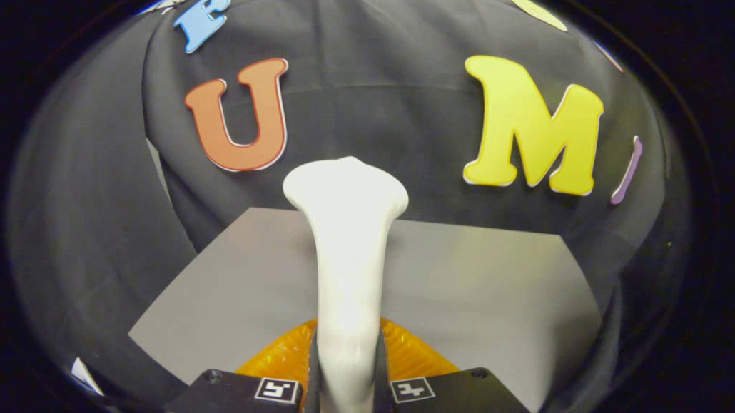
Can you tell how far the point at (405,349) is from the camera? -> Approx. 9.2 cm.
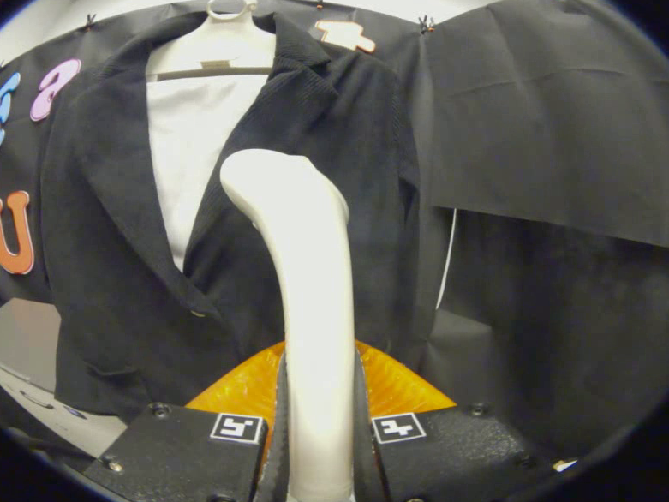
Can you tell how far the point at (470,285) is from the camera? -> Approx. 76.4 cm.
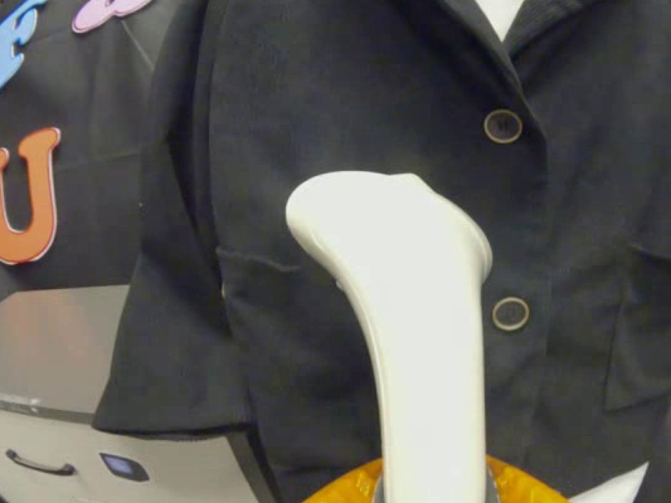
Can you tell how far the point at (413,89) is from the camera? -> Approx. 19.7 cm.
